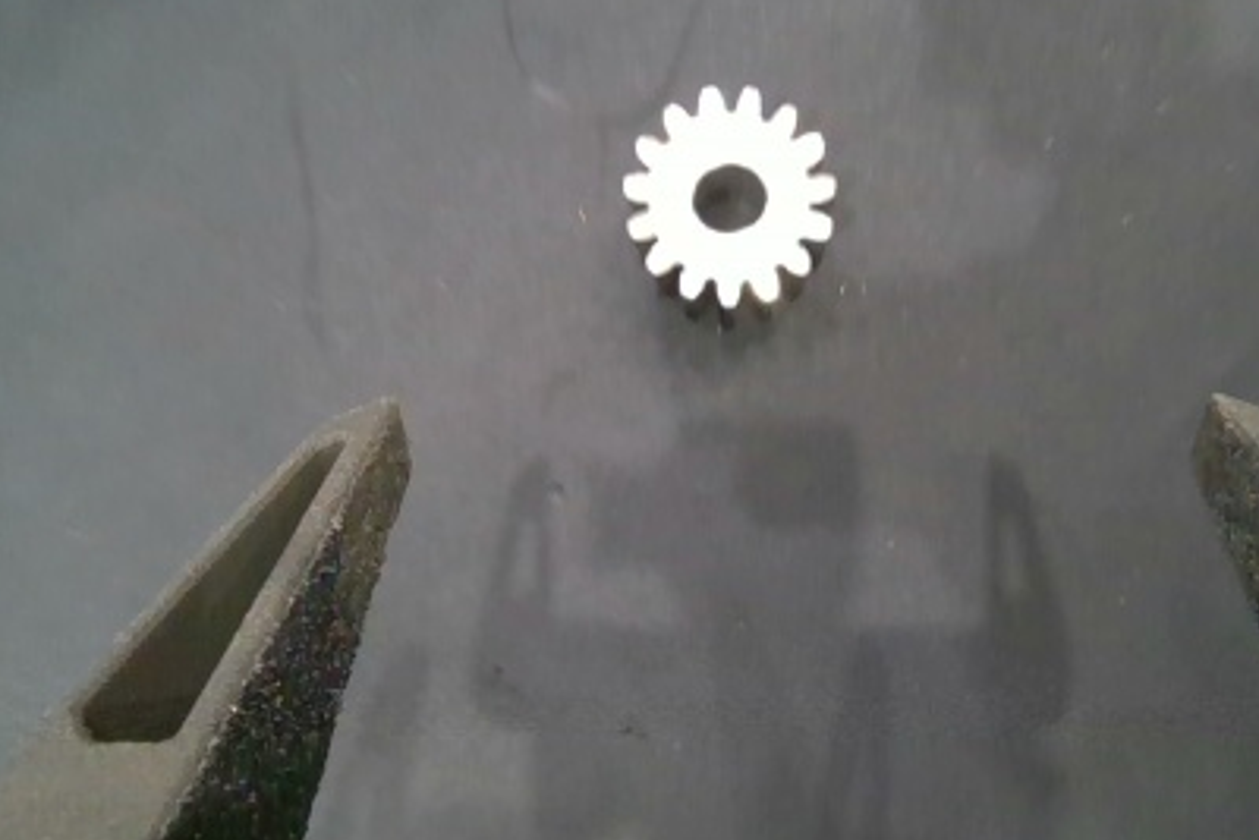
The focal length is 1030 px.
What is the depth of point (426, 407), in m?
0.231
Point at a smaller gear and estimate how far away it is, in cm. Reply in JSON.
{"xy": [731, 193], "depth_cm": 21.0}
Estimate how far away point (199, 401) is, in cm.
23.5
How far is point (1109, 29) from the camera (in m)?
0.221
